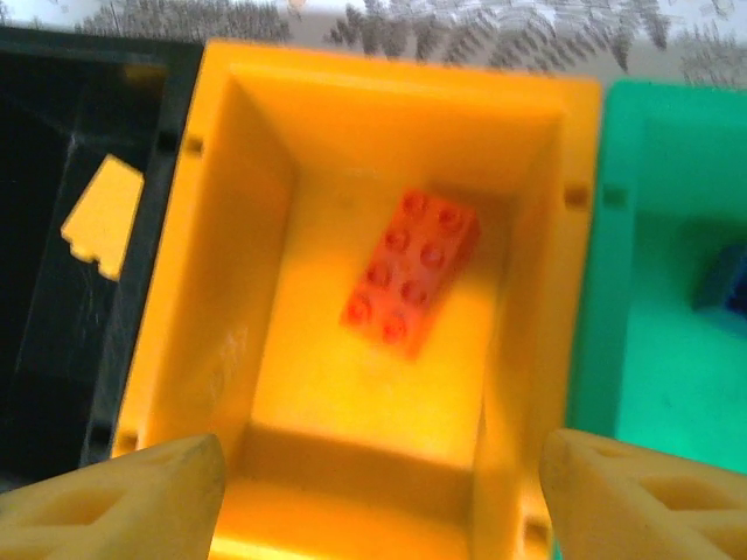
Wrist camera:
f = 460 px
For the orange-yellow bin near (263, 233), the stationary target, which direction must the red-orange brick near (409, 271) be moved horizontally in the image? Left
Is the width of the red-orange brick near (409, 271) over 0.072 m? No
